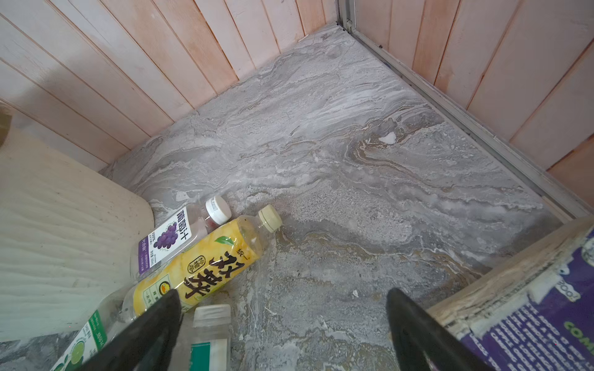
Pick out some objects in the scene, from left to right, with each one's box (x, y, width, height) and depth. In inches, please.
- yellow label plastic bottle: [124, 205, 158, 113], 9.4 in
- clear bottle white cap: [193, 304, 38, 23], 9.0 in
- clear bottle white cap: [205, 196, 27, 29], 11.5 in

